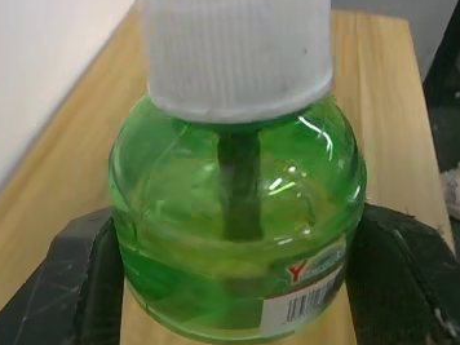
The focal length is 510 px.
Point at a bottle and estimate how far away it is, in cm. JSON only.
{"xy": [238, 172], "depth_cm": 7.1}
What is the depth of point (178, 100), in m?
0.066
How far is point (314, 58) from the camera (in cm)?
6.4
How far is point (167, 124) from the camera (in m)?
0.074
